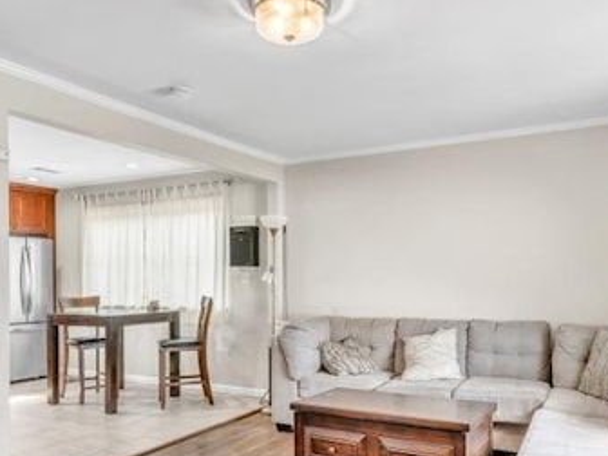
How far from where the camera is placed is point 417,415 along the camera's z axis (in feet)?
9.64

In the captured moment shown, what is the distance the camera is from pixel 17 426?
465cm

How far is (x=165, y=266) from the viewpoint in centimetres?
651

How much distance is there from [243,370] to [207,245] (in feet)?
4.59

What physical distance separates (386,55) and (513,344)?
2.48 metres

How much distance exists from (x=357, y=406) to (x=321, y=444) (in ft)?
1.01

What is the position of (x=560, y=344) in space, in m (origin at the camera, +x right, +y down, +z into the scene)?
(1.91, 0.88, 4.18)

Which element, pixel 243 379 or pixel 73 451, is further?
pixel 243 379

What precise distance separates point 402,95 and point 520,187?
60.4 inches

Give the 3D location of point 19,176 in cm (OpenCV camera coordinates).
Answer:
(-324, -56, 667)

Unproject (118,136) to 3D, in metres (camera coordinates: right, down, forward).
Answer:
(-1.26, -0.61, 3.99)

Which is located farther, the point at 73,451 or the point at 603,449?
the point at 73,451

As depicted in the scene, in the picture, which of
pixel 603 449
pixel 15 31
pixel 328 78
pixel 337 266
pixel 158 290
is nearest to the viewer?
pixel 603 449

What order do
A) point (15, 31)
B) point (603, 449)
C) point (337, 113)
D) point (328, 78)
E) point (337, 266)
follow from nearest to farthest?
1. point (603, 449)
2. point (15, 31)
3. point (328, 78)
4. point (337, 113)
5. point (337, 266)

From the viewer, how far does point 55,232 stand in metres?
7.50

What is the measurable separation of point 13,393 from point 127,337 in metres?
1.33

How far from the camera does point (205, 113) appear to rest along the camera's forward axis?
4.29 metres

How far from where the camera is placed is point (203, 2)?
264cm

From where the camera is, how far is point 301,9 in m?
2.48

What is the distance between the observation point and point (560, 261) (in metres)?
4.54

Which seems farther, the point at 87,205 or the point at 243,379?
the point at 87,205

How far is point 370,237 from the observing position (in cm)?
539

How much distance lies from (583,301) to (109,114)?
3.76m
